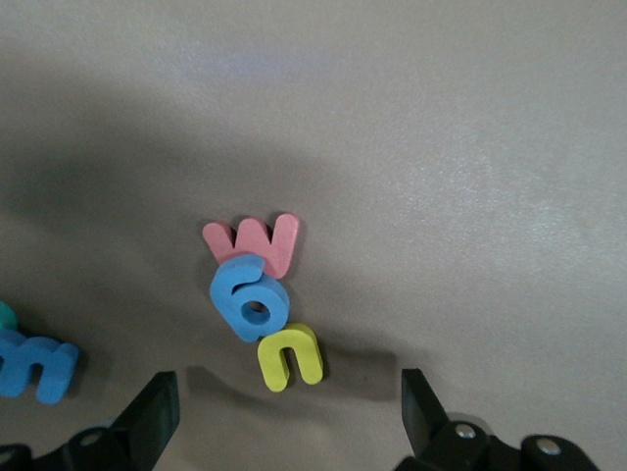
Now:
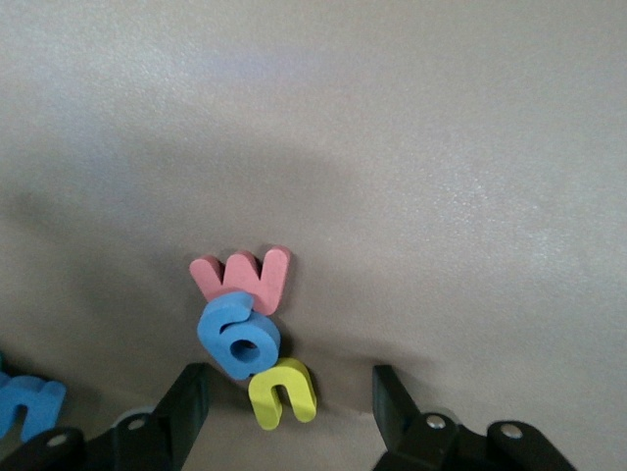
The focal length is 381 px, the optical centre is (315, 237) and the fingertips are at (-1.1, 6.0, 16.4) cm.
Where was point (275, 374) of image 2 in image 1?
[284, 336]
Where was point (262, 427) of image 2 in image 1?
[270, 390]
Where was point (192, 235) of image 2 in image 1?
[204, 202]
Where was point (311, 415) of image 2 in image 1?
[317, 377]
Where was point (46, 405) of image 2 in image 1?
[61, 365]
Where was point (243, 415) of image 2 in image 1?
[250, 388]
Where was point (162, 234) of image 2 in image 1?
[175, 199]
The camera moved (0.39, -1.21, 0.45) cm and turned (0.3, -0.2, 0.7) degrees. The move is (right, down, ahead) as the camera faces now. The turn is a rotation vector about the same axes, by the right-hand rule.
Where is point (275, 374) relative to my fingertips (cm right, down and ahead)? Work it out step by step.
In image 1: (284, 336)
Lens distortion: small
Without the rotation = (284, 336) rotated by (-0.3, 0.2, -0.7) degrees = (287, 338)
Disparity in y = 338 − 374 = -36 px
Pixels from centre = 338 − 237 = 101 px
Depth = (focal length × move down − pixels from centre × move ahead) / disparity = (381 × (-1.21) − 101 × 0.45) / (-36) = (-461.01 − 45.45) / (-36) = -506.46 / (-36) = 14.1 cm
Right of the camera = (x − centre x) × depth / focal length = (275 − 315) × 14.1 / 381 = -1.5 cm
Down from the camera = (y − centre y) × depth / focal length = (374 − 237) × 14.1 / 381 = 5.1 cm
From the fingertips = (right, down, depth) − fingertips = (-1.5, 5.1, 14.1) − (-1.1, 6.0, 16.4) = (-0.4, -0.9, -2.3) cm
Would the fingertips close on that exact spot? maybe
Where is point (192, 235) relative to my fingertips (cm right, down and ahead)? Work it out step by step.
In image 1: (204, 202)
Lens distortion: small
Without the rotation = (204, 202) rotated by (-0.3, 0.2, -0.7) degrees = (205, 205)
Disparity in y = 205 − 235 = -30 px
Pixels from centre = 205 − 237 = -32 px
Depth = (focal length × move down − pixels from centre × move ahead) / disparity = (381 × (-1.21) − (-32) × 0.45) / (-30) = (-461.01 − (-14.4)) / (-30) = -446.61 / (-30) = 14.9 cm
Right of the camera = (x − centre x) × depth / focal length = (192 − 315) × 14.9 / 381 = -4.8 cm
Down from the camera = (y − centre y) × depth / focal length = (235 − 237) × 14.9 / 381 = -0.1 cm
From the fingertips = (right, down, depth) − fingertips = (-4.8, -0.1, 14.9) − (-1.1, 6.0, 16.4) = (-3.7, -6.1, -1.5) cm
Would the fingertips close on that exact spot? no
